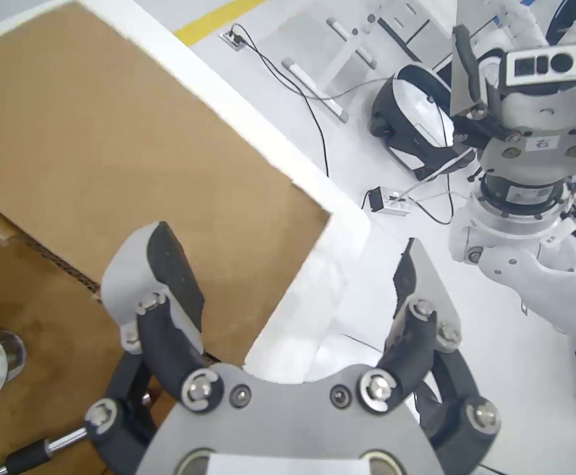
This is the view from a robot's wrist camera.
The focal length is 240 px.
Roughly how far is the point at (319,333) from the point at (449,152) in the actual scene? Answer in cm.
144.2
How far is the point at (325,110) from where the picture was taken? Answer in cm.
137.1
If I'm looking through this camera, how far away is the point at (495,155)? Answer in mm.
169
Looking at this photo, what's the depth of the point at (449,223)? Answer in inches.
63.4
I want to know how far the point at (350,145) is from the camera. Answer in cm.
139.1
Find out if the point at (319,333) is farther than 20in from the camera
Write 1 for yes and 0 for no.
0
